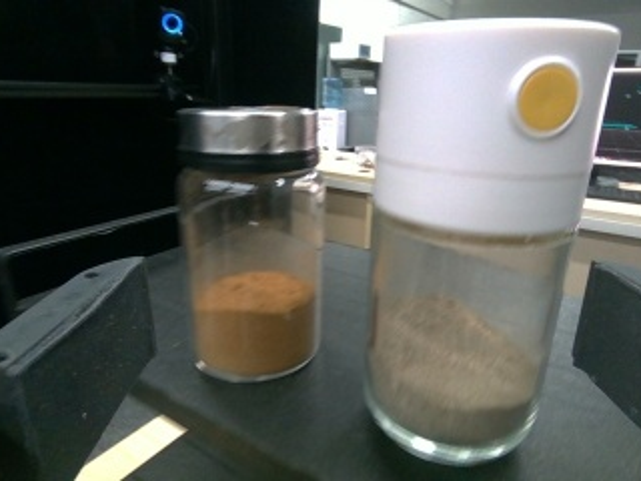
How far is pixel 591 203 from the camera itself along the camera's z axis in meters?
1.404

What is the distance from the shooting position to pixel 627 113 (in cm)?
159.0

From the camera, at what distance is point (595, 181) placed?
160.5 cm

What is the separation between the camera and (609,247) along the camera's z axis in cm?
136.3

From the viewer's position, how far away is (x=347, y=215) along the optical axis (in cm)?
184.7

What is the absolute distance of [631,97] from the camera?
1.573m

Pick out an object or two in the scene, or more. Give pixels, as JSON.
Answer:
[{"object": "white-capped jar", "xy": [481, 229]}]
